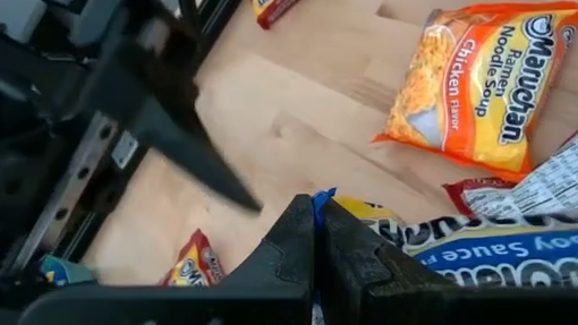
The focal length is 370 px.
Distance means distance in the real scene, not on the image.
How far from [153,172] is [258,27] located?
0.866 feet

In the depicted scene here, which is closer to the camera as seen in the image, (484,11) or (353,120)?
(484,11)

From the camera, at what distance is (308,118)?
405 millimetres

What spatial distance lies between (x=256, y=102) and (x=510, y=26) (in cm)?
28.3

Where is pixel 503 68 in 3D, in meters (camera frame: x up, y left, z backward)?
(0.067, -0.154, -0.262)

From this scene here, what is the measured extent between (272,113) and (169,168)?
0.188m

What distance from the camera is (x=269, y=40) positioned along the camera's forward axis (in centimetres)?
48.9

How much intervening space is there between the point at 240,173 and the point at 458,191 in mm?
252

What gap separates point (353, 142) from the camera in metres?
0.361

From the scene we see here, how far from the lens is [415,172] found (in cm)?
31.6

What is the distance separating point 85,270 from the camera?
54.1 centimetres

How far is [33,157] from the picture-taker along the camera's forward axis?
14.3 centimetres

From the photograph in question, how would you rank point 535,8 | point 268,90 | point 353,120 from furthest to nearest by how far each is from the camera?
point 268,90 > point 353,120 > point 535,8

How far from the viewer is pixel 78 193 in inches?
6.20

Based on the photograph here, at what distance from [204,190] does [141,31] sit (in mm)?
342

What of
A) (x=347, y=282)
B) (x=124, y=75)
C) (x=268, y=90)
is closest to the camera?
(x=347, y=282)

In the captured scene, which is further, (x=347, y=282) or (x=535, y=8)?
(x=535, y=8)

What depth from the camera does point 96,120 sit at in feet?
0.503

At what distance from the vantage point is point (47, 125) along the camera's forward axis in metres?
0.144

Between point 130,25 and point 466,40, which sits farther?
point 466,40

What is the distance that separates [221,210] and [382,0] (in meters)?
0.299

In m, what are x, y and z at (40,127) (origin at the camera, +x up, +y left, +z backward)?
(0.014, 0.099, -0.143)

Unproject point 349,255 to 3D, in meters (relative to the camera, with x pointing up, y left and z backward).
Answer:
(-0.018, -0.011, -0.070)
